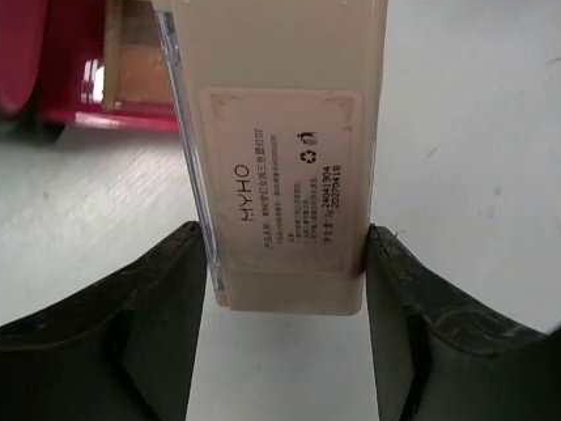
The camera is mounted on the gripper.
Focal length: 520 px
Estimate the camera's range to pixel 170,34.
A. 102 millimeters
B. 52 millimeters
A
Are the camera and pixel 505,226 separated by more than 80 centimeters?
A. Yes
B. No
B
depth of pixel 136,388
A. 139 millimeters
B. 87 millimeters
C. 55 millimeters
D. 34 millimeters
B
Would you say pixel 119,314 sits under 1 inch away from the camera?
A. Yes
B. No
B
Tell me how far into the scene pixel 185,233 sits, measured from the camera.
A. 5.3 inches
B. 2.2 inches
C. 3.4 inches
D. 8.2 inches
A
